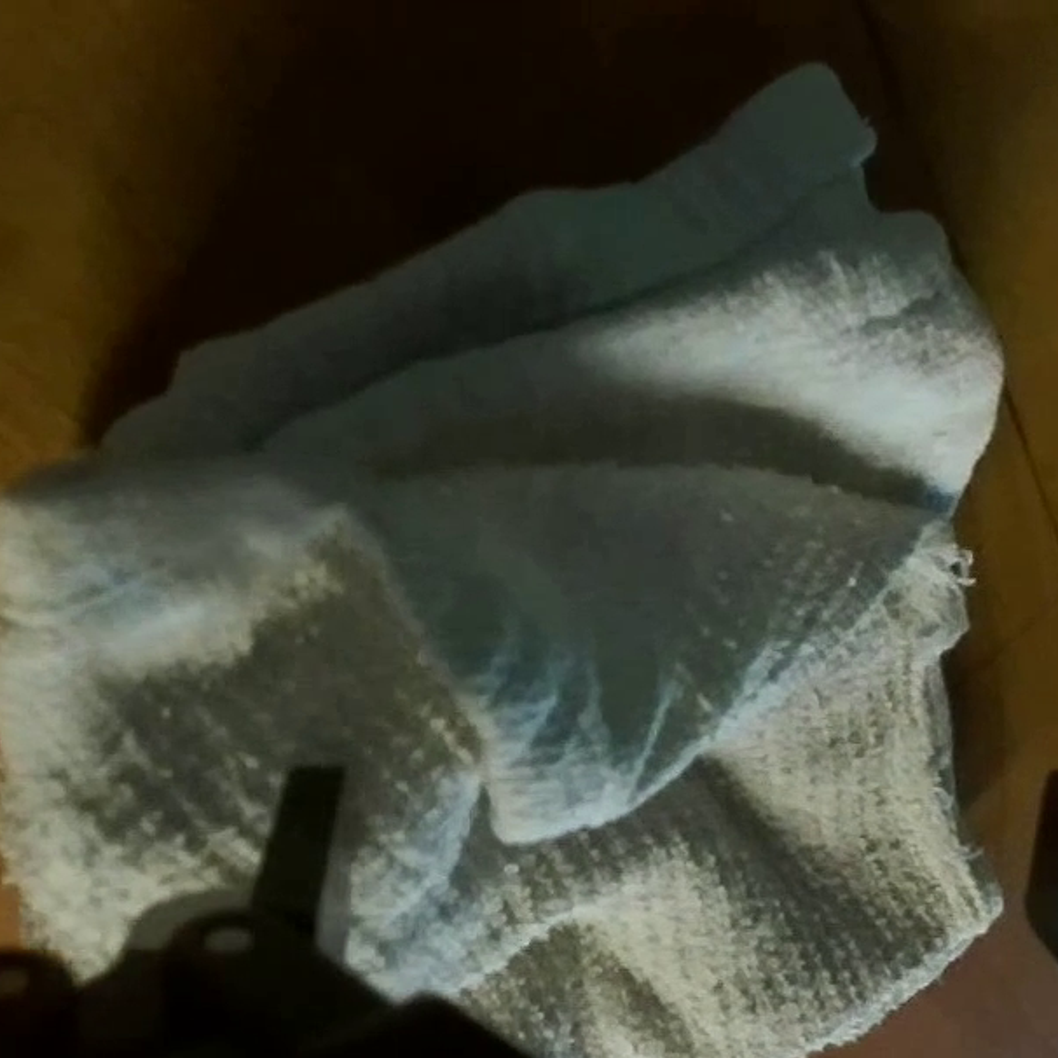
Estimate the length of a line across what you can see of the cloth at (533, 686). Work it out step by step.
Real size ≈ 15.9 cm
Opposite edges: (26, 919), (960, 491)
Size in pixels = √((960 − 26)² + (919 − 491)²) = 1027 px
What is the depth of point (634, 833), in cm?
21.5
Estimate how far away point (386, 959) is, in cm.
17.8
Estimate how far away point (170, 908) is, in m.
0.15
